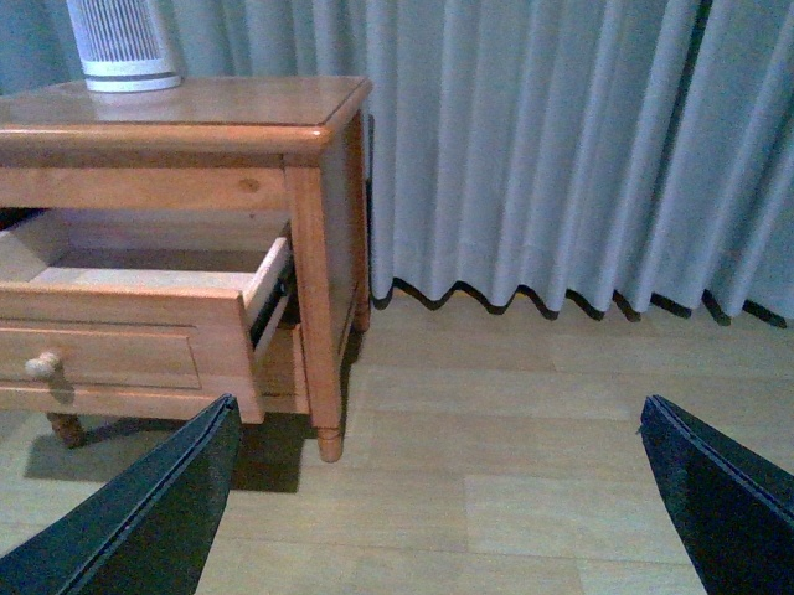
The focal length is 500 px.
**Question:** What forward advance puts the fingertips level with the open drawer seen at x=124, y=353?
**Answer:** 0.269 meters.

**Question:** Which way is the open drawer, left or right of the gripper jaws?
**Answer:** Left.

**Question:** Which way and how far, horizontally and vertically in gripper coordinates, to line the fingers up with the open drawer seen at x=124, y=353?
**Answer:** Left 0.245 meters, down 0.181 meters.

